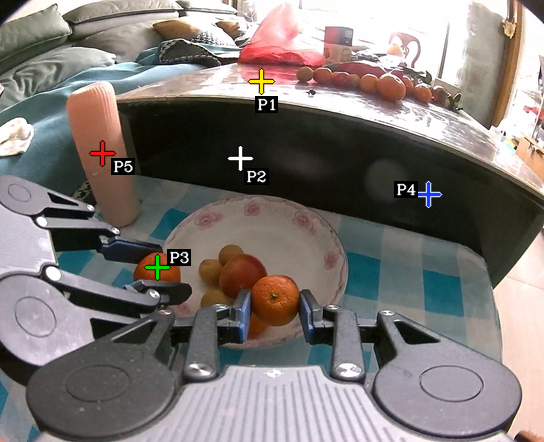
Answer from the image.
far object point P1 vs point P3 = point P1
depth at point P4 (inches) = 9.8
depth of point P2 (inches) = 11.9
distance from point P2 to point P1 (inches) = 5.7
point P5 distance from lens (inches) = 8.7
